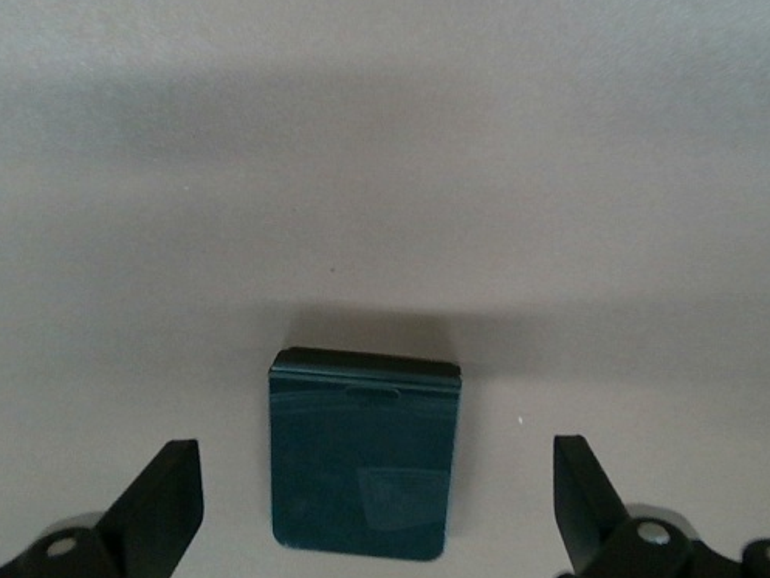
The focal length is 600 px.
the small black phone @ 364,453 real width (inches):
2.7
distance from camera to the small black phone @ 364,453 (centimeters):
22.3
